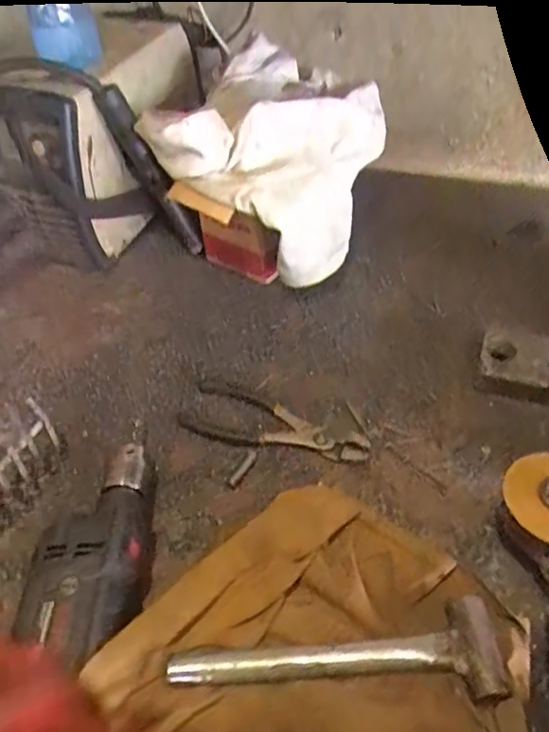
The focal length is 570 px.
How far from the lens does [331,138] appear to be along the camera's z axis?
0.651 m

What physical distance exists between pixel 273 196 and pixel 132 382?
254mm

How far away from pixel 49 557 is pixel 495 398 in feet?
1.441

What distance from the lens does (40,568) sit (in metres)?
0.435

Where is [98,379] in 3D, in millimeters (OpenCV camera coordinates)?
(-194, 15, 631)

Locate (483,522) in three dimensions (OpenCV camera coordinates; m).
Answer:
(0.185, 0.139, 0.508)

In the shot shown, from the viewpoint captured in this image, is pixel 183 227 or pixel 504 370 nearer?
pixel 504 370

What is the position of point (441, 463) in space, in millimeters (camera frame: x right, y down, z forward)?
(162, 95, 554)

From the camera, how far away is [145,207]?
73.5cm

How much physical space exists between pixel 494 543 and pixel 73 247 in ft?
1.902

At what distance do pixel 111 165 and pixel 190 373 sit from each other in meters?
0.270

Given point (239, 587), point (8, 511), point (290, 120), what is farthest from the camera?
point (290, 120)

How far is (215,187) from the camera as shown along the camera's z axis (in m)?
0.603

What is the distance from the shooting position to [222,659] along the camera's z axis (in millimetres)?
427

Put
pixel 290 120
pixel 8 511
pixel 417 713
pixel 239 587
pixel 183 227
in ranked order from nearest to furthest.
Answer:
1. pixel 417 713
2. pixel 239 587
3. pixel 8 511
4. pixel 290 120
5. pixel 183 227

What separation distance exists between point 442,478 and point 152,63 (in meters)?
0.565

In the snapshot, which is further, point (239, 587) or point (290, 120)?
point (290, 120)

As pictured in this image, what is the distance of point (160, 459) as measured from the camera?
56.8 cm

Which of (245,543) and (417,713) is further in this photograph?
(245,543)

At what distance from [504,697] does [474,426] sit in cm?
25.8

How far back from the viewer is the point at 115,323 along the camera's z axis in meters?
0.696

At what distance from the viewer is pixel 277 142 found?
0.650m

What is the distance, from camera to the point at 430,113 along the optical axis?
798mm
